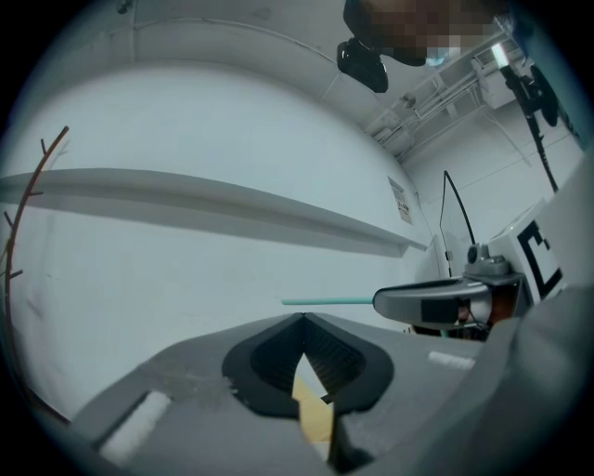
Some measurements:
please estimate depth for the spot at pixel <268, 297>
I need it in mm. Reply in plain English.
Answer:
Depth: 582 mm.
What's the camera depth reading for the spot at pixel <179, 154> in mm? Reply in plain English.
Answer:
About 409 mm.
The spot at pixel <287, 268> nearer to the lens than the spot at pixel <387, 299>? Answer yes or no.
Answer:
no
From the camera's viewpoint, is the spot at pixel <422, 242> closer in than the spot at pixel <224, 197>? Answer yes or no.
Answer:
no
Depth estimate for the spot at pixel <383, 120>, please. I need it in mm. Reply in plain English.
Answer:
Roughly 1388 mm from the viewpoint.
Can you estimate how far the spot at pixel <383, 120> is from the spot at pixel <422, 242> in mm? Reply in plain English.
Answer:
About 1680 mm.
